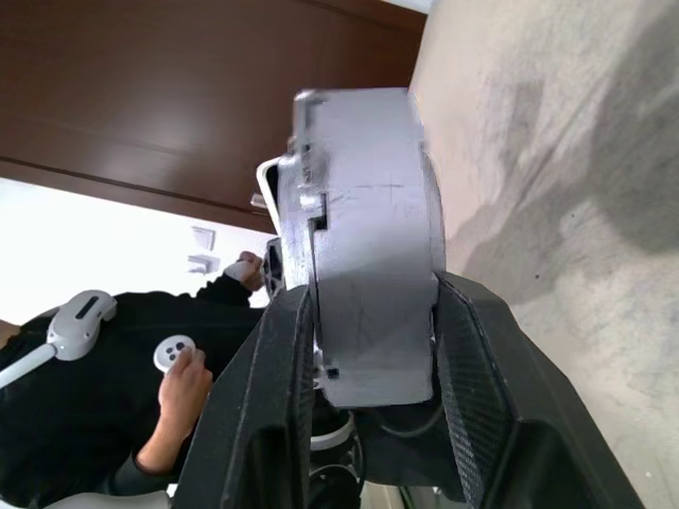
(1) What depth would a depth sensor at the camera report for the point at column 377, row 244? Use inches.
Solution: That's 3.6 inches.
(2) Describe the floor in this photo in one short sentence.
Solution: The floor is a pale, smooth surface with smudges and shadows on it.
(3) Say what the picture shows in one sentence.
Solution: A black two-fingered gripper holds a scuffed grey, box-like object, while a person in a dark top holding a white controller stands near a brown door.
(4) Estimate how far the spot at column 577, row 326 lies from the point at column 377, row 244 in the physical scene. Use inches.
Solution: The distance is about 6.6 inches.
(5) Let me know the depth of the spot at column 466, row 306. Use inches.
Solution: Roughly 3.0 inches from the viewpoint.
(6) how about the spot at column 493, row 492, is it farther than 4 inches from the camera
Solution: Nope.
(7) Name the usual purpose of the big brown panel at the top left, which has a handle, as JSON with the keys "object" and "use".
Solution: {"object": "door", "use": "closing off or giving access to a room"}
